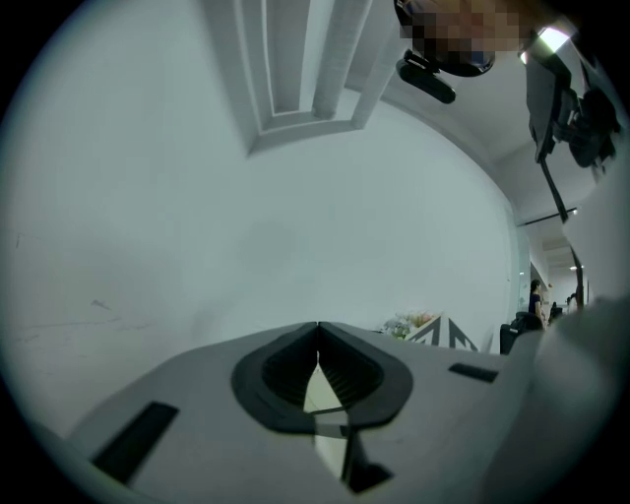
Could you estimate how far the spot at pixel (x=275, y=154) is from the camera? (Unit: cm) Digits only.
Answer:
63.3
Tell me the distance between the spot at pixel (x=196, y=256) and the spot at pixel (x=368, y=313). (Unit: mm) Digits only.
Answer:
704
